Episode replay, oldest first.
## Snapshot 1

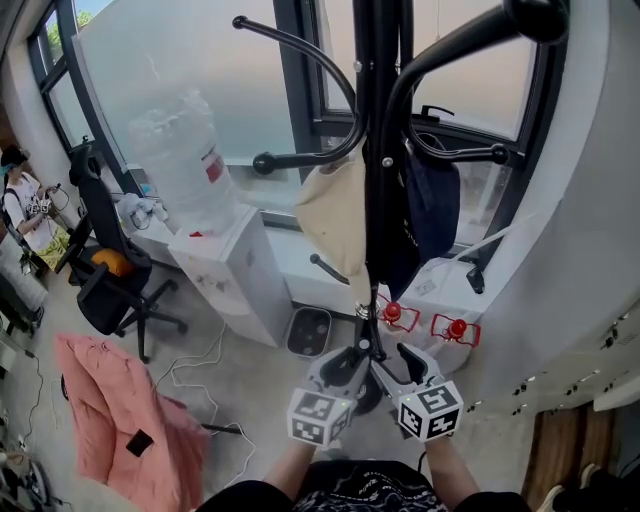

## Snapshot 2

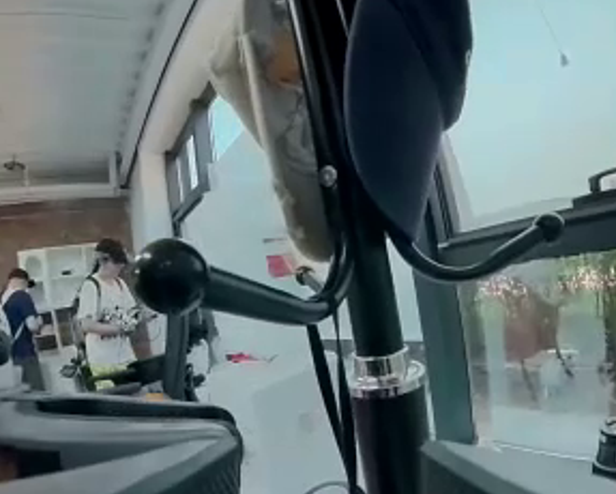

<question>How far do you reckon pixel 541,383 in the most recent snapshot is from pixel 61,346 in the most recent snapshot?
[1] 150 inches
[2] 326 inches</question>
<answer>[1]</answer>
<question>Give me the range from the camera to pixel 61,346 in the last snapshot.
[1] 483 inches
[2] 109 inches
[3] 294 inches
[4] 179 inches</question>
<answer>[2]</answer>
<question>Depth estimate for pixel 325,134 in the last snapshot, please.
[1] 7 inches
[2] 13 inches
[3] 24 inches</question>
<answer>[1]</answer>
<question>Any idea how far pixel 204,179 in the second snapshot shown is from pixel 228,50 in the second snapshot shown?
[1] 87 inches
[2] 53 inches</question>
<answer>[1]</answer>
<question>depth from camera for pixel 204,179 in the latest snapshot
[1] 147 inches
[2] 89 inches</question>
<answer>[2]</answer>
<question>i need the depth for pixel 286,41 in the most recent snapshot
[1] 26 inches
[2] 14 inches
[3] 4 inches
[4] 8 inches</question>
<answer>[4]</answer>
